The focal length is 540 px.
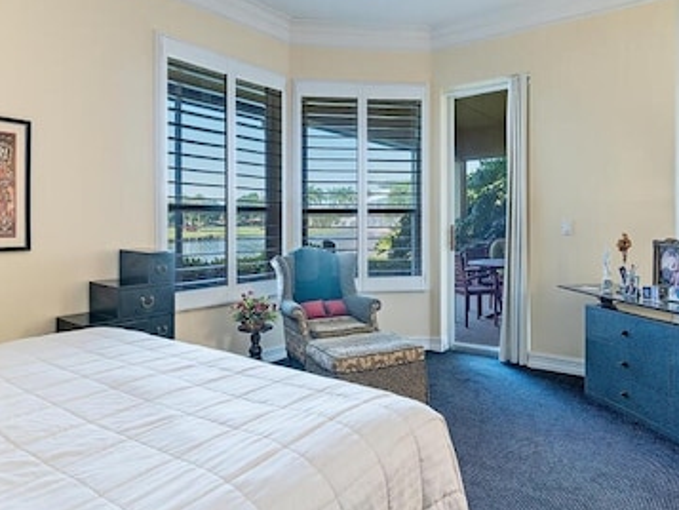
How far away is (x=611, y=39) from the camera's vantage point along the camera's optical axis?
3987mm

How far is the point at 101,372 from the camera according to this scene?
1860 mm

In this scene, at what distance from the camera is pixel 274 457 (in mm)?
1189

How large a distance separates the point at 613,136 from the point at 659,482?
2512 millimetres

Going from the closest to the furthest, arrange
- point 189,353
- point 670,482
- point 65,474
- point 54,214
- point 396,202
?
point 65,474, point 189,353, point 670,482, point 54,214, point 396,202

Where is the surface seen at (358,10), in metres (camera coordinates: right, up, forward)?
(0.16, 2.08, 4.42)

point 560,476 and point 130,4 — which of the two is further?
point 130,4

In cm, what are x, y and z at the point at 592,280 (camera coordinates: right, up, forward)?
(197, -19, 418)

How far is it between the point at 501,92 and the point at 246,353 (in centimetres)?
331

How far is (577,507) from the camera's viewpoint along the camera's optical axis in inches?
94.9

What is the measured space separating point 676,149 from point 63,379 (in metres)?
3.95

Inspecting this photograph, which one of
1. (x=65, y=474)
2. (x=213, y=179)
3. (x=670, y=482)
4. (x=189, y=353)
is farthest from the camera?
(x=213, y=179)

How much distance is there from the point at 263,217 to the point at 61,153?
1797mm

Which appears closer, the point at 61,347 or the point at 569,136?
the point at 61,347

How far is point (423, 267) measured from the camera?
5040mm

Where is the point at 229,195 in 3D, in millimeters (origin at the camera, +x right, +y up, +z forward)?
(-872, 487, 4242)

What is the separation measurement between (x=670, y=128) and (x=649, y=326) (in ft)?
5.04

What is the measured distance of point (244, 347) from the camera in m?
4.38

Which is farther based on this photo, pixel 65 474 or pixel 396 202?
pixel 396 202

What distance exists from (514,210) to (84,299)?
331cm

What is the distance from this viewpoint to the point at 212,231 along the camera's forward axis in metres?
4.15

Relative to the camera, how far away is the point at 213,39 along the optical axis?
404cm

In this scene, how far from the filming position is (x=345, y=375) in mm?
3213
